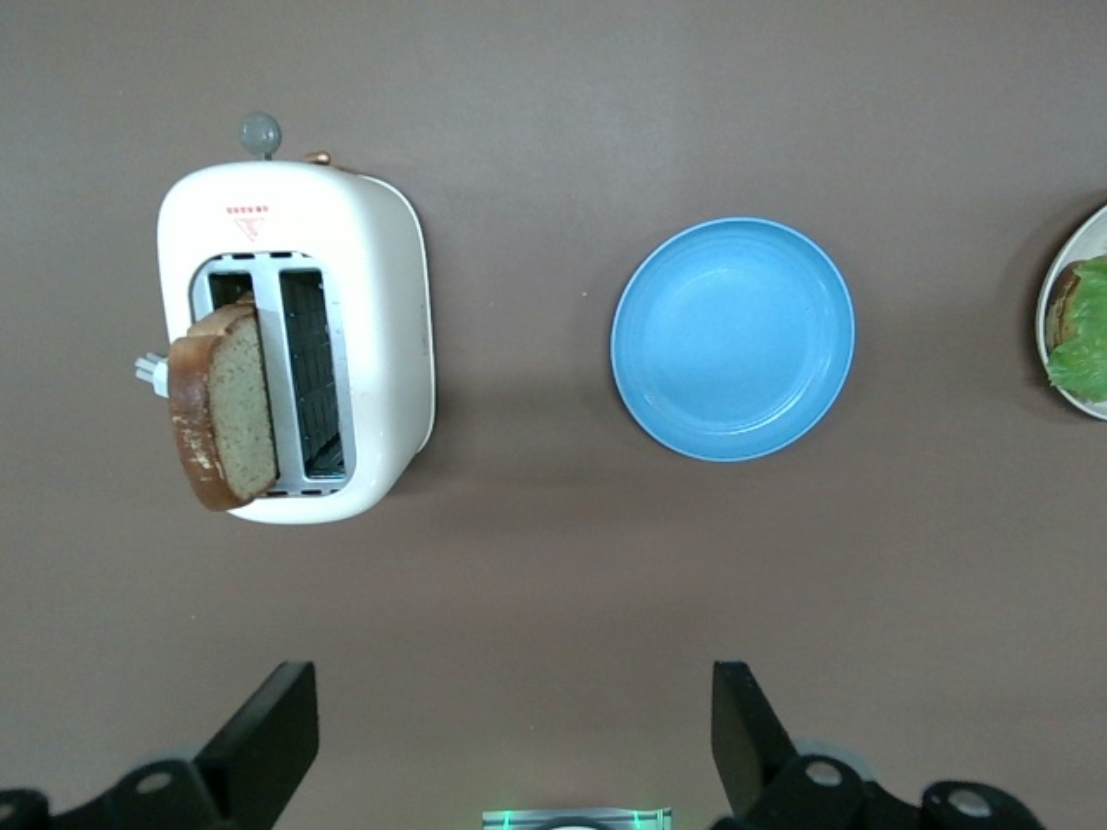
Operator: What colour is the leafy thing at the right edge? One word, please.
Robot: Green
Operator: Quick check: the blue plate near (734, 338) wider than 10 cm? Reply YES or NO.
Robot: YES
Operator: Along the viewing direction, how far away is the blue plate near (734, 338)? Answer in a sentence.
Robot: In this image, the depth of the blue plate near (734, 338) is roughly 56.0 cm.
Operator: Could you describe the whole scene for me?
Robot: Seen from above, a toaster with a slice of bread sticking out of one slot sits on a plain surface, with an empty plate to its right. Another plate with bread and a green leaf on it is cut off at the right edge. Two dark gripper fingers reach in from the bottom.
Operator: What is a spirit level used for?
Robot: A spirit level is used to check whether a surface is perfectly horizontal or vertical.
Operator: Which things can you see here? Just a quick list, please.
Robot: Toaster, bread, two plates, lettuce, gripper fingers
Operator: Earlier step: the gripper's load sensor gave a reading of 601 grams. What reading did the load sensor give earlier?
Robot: The load sensor gave a reading of 601 grams.
